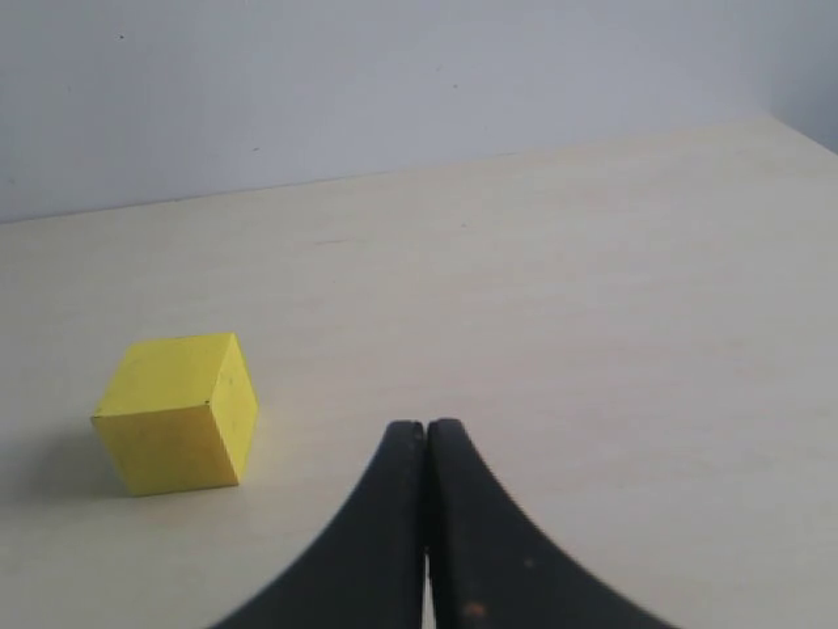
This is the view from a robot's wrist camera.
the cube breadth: 8.6 centimetres
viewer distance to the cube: 30.7 centimetres
